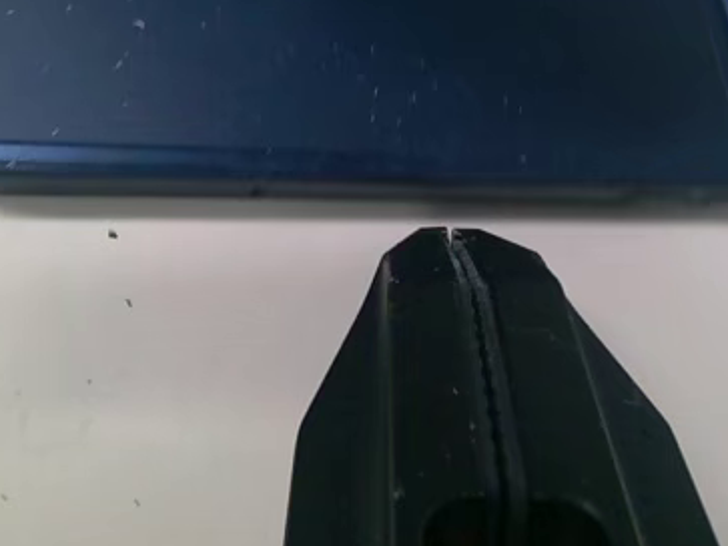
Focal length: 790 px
- Let me know the depth of the point at [193, 143]. Give it in millimeters.
- 104 mm.
- What is the distance between the camera and the point at [345, 157] in millimeters?
- 107 mm.
- At what distance from the camera does the point at [245, 75] appear in millimeters?
- 108 mm.
- Quick one: depth of the point at [25, 330] in millimeters?
- 102 mm.
- quick q: the point at [13, 464] under 190 mm from the cam?
- Yes.
